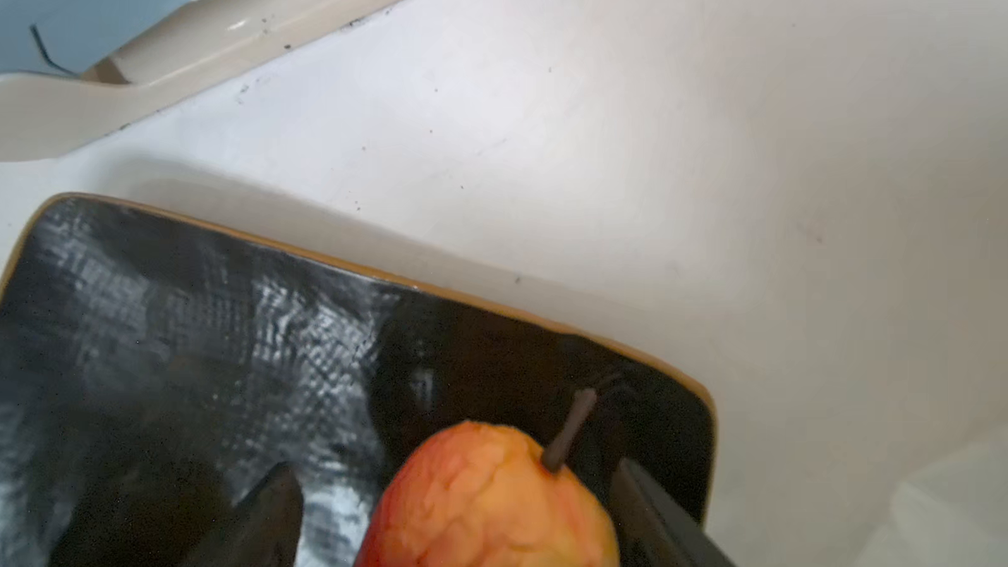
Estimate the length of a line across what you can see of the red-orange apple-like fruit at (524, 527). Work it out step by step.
True span: about 4.9 cm
Edge pixels: (369, 527), (612, 527)
Apparent span = 612 - 369 = 243 px
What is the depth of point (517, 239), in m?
0.136
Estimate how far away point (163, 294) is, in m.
0.121
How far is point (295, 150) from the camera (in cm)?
14.1
